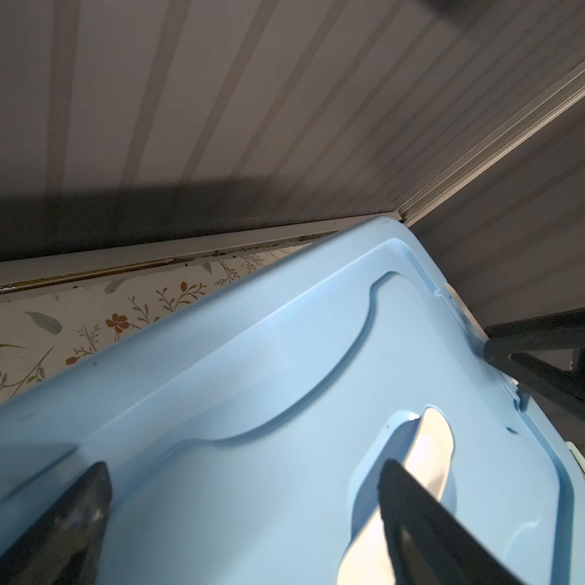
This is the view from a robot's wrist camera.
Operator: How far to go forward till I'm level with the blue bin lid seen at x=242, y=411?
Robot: 0.037 meters
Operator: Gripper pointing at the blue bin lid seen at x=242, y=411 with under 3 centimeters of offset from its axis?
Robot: Yes
